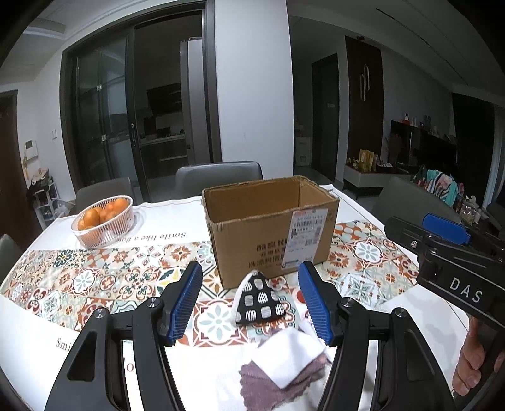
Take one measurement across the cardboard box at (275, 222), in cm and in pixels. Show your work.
Real span ≈ 20.2 cm
Edge pixels: (266, 180), (286, 273)
Span in pixels = √((286 − 266)² + (273 − 180)²) = 95 px
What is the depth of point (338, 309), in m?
0.074
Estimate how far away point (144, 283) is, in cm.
35.5
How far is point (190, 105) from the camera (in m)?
1.410
